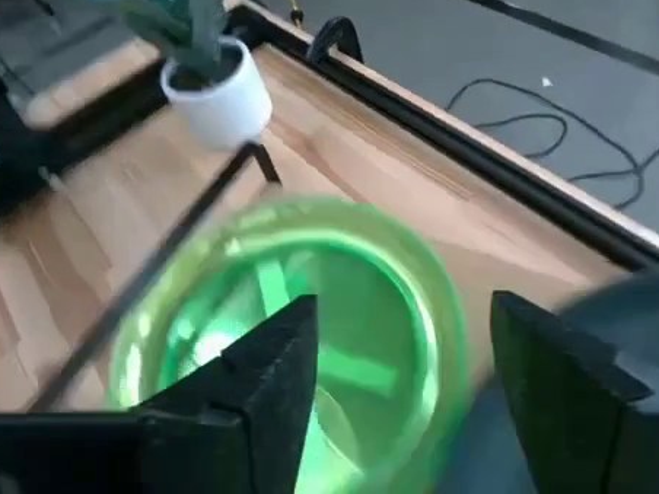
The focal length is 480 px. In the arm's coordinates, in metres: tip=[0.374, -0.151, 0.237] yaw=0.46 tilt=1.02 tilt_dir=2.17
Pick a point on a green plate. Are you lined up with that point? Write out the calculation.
Green plate: at (321, 247)
Spot straight below the gripper: (442, 425)
Offset right in the image ≈ -0.050 m
Offset up in the image ≈ 0.085 m
Image right, in the arm's axes = (cos(yaw), sin(yaw)) = (cos(0.46), sin(0.46)) = (0.896, 0.444)
Image up, in the arm's axes = (-sin(yaw), cos(yaw)) = (-0.444, 0.896)
Move = offset right · image right + offset up · image up = -0.050 · (0.896, 0.444) + 0.085 · (-0.444, 0.896) = (-0.083, 0.054) m
Target = tip + move = (0.374, -0.151) + (-0.083, 0.054) = (0.291, -0.097) m
Length of the move = √((-0.083)² + 0.054²) = 0.099 m
Lined up (within 0.02 m)? 0.099 ≥ 0.02, so no
